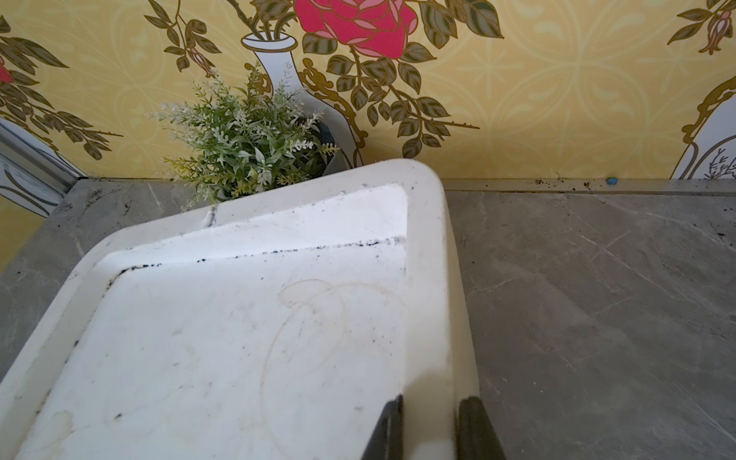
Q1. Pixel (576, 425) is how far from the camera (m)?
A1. about 0.287 m

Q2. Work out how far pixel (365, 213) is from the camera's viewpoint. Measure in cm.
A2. about 16.0 cm

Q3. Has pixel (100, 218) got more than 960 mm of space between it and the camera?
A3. no

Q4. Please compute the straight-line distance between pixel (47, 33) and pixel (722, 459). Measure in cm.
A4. about 80.5 cm

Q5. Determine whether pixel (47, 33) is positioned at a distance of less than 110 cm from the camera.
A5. yes

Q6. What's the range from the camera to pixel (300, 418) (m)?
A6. about 0.132 m

